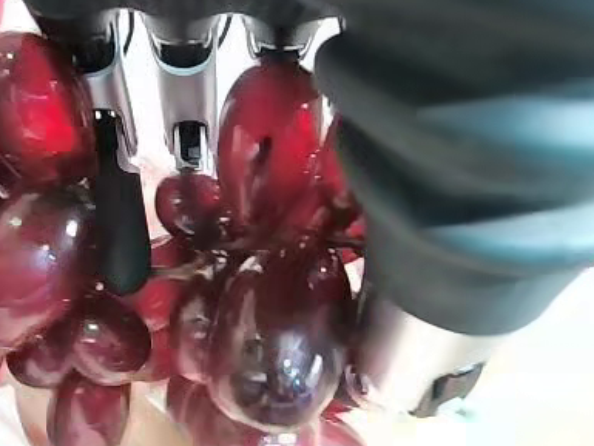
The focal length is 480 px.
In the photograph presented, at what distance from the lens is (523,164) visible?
5.5cm

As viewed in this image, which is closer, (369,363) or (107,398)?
(369,363)

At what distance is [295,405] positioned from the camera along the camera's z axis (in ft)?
0.245

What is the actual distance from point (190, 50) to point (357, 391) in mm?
79

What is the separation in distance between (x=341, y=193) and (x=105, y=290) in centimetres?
5.3

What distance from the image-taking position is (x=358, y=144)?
0.069 meters

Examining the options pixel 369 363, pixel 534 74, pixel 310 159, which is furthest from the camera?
pixel 310 159

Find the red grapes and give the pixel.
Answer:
(266, 329)

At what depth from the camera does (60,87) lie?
0.288 ft

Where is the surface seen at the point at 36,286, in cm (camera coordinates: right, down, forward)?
(-4.9, 1.2, 8.4)

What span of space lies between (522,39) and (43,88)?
7.6cm

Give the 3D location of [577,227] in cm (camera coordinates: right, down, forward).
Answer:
(3.1, 0.1, 6.1)

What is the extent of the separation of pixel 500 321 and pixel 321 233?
0.035m

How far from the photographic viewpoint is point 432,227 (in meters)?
0.063

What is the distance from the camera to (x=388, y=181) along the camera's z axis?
2.66 inches

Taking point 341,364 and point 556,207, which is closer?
point 556,207

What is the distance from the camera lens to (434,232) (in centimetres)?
6.3

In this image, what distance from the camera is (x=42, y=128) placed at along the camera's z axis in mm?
86
